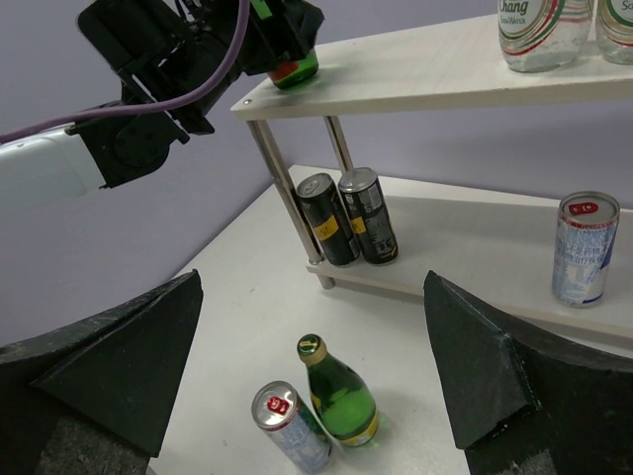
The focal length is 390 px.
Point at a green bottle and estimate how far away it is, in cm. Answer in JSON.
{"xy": [341, 398], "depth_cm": 41.5}
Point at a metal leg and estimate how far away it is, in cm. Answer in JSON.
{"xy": [260, 129], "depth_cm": 49.3}
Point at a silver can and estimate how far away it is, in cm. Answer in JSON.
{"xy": [587, 213], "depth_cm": 38.1}
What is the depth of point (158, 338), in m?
0.113
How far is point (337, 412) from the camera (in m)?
0.421
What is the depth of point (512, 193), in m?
0.717
